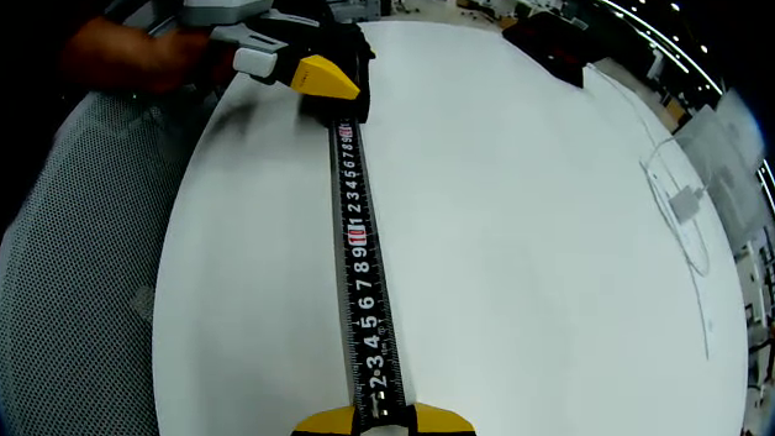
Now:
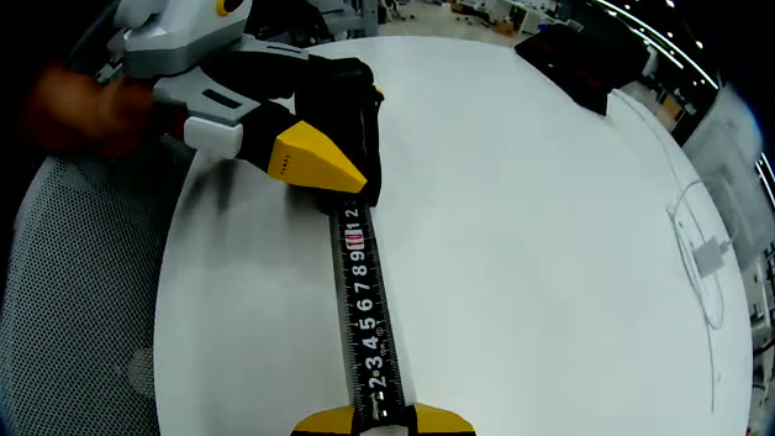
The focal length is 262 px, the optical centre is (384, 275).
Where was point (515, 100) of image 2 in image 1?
[492, 67]
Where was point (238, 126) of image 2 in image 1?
[274, 54]
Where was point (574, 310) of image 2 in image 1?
[536, 201]
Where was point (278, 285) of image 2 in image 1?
[286, 171]
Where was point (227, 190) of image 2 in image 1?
[248, 121]
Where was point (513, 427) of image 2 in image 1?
[486, 284]
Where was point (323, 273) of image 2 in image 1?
[323, 161]
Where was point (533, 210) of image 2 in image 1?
[497, 132]
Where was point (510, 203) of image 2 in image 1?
[476, 126]
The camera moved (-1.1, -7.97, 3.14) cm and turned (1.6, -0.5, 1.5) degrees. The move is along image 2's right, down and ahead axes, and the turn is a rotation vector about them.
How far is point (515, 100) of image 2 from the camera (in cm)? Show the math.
Match in image 1: (492, 67)
Lens distortion: too large to triangulate
Depth ≈ 23.3 cm
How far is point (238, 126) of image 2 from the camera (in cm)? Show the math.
Match in image 1: (274, 54)
Lens distortion: too large to triangulate
Depth ≈ 9.9 cm
